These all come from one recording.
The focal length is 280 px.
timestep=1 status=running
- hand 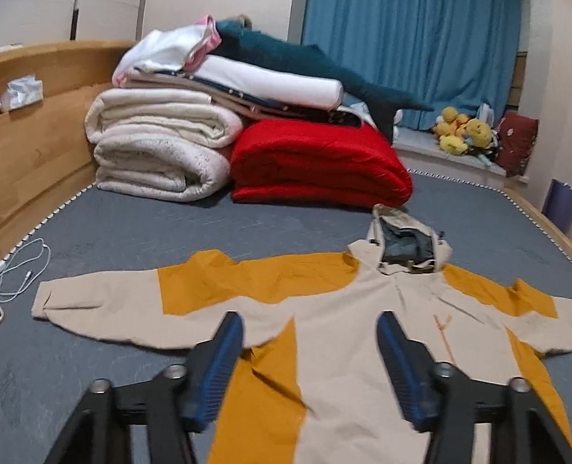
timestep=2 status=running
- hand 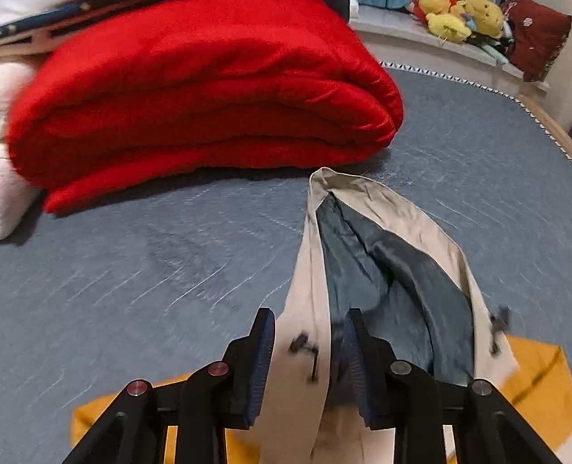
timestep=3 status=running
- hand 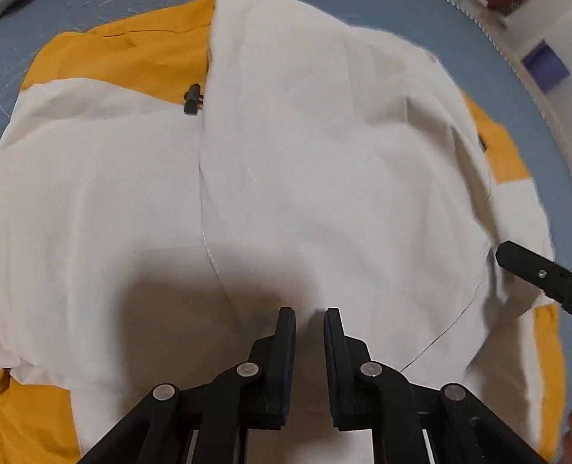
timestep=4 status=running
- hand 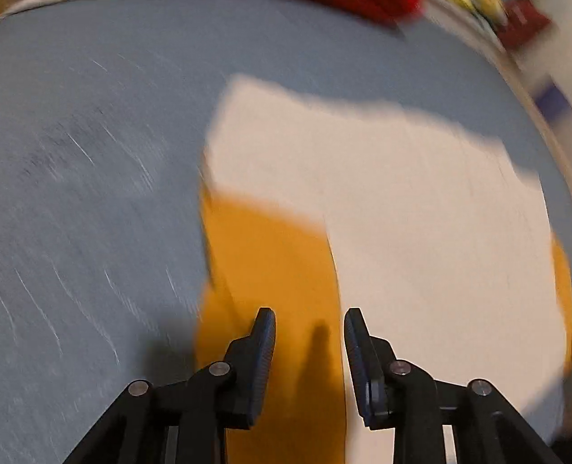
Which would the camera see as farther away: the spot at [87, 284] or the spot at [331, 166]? the spot at [331, 166]
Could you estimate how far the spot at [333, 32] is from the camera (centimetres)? approx. 45.8 cm
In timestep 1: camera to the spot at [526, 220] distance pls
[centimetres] approx. 97.6 cm
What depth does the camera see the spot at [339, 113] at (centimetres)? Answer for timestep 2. approx. 29.3 cm
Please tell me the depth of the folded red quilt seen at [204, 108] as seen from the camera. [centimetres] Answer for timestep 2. approx. 26.7 cm
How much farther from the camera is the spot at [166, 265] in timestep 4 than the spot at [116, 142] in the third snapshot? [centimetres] 7.0 cm
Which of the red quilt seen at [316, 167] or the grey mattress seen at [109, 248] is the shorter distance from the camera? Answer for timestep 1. the grey mattress
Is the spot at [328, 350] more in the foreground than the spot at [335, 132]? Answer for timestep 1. yes
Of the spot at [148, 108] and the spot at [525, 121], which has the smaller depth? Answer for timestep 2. the spot at [148, 108]
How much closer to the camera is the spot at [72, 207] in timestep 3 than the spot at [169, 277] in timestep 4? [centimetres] 8.6 cm
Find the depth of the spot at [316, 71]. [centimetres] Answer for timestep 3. approx. 19.3 cm
